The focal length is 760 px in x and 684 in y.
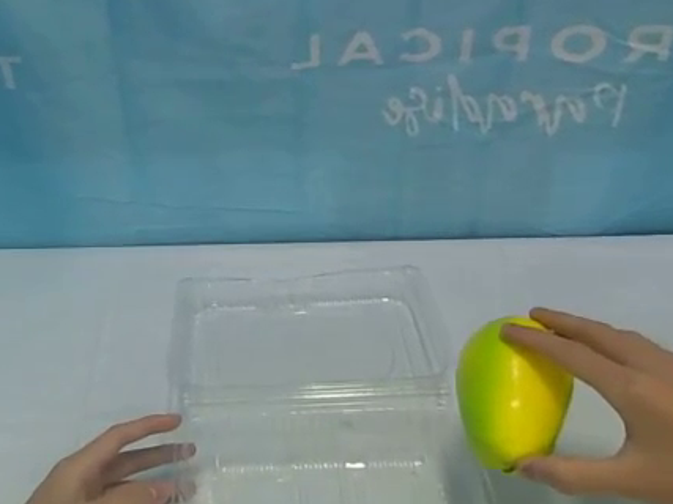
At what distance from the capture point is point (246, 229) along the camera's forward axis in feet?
2.755

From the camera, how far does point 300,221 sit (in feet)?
2.758

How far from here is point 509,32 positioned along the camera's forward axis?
69.8 cm

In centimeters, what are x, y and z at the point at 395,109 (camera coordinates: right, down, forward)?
(5.5, -15.4, 74.9)

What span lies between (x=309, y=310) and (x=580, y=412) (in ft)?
0.879

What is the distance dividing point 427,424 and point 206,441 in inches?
6.81

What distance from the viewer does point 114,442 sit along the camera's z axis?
1.727ft

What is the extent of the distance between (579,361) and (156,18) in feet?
1.494

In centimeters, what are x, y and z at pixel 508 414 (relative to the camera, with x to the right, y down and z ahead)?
(9.9, 10.7, 50.3)

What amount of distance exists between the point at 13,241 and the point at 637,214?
0.657 m

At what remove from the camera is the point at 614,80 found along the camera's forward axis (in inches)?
28.47

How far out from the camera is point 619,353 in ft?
1.585

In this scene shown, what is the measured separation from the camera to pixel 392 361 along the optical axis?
2.265ft

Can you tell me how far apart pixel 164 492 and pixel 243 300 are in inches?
9.85

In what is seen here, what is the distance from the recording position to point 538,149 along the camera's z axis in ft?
2.573

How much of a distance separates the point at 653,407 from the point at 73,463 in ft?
1.144

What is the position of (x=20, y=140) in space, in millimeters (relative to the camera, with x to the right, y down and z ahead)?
(-318, -124, 724)

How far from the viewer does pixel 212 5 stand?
25.71 inches
